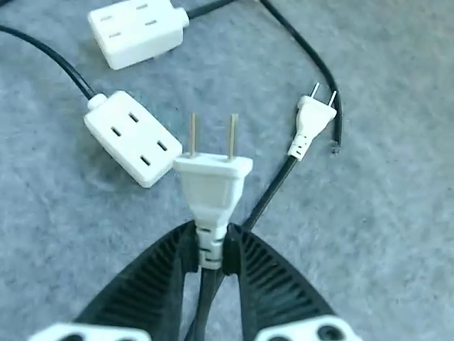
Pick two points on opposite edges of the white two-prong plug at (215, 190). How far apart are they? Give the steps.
True span ≈ 2.1 cm
Endpoints: (181, 179), (239, 198)
Span in pixels = √((239 - 181)² + (198 - 179)²) = 61 px
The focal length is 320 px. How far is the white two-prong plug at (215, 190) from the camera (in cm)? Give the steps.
Distance = focal length · true span / span in pixels = 320 · 2.1 / 61 = 11.0 cm
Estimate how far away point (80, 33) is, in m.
0.200
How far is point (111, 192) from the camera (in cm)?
18.1
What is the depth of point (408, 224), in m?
0.204
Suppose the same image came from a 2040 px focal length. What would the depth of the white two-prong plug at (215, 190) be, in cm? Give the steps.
Distance = focal length · true span / span in pixels = 2040 · 2.1 / 61 = 70.2 cm
